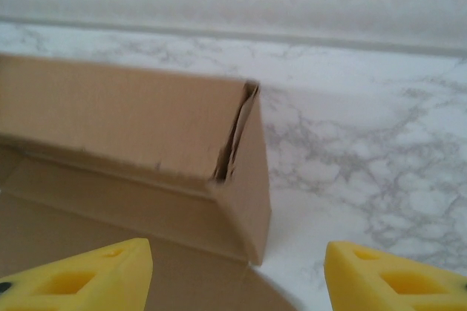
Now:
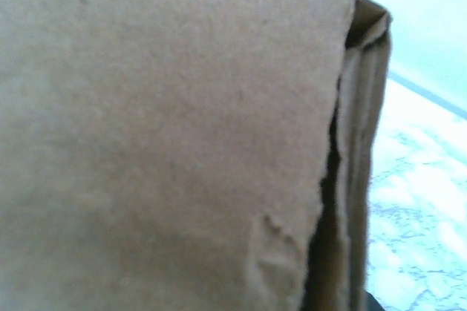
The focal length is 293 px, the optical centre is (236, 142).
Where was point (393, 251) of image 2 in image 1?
[422, 176]
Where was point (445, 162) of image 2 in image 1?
[457, 98]
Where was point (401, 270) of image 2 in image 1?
[431, 188]
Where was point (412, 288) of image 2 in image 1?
[445, 199]
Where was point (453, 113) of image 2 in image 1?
[459, 57]
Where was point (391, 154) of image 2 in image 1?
[403, 108]
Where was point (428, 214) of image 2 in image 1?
[448, 142]
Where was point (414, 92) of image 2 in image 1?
[415, 54]
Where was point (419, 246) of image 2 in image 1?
[445, 168]
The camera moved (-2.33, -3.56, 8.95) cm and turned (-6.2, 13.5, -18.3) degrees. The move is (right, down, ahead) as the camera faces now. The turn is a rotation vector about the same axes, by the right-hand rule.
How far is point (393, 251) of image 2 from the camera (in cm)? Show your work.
Same point in image 1: (422, 176)
Lens distortion: small
Corrected for the turn = (422, 176) rotated by (6.2, -13.5, 18.3) degrees = (323, 183)
Disparity in x = 323 - 393 = -70 px
Pixels from centre = 323 - 236 = 87 px
Depth = (focal length * move right - pixels from centre * move ahead) / disparity = (293 * (-2.33) - 87 * 8.95) / (-70) = (-682.69 - 778.65) / (-70) = -1461.34 / (-70) = 20.9 cm
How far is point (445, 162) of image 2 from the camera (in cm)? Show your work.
Same point in image 1: (457, 98)
Lens distortion: small
Corrected for the turn = (457, 98) rotated by (6.2, -13.5, 18.3) degrees = (373, 127)
Disparity in x = 373 - 445 = -72 px
Pixels from centre = 373 - 236 = 137 px
Depth = (focal length * move right - pixels from centre * move ahead) / disparity = (293 * (-2.33) - 137 * 8.95) / (-72) = (-682.69 - 1226.15) / (-72) = -1908.84 / (-72) = 26.5 cm
